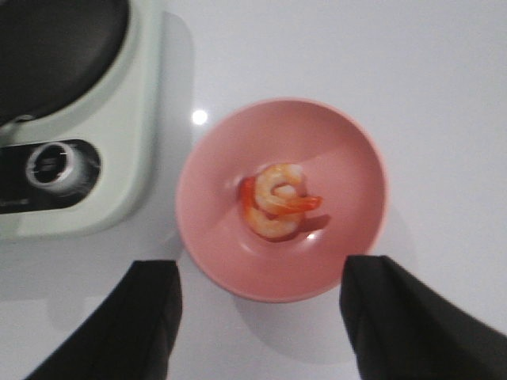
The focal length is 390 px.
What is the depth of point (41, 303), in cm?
31.2
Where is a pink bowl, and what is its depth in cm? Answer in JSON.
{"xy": [214, 199], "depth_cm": 27.9}
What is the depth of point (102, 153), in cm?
27.9
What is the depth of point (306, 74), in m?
0.340
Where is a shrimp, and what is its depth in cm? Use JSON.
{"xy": [276, 200], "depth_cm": 28.4}
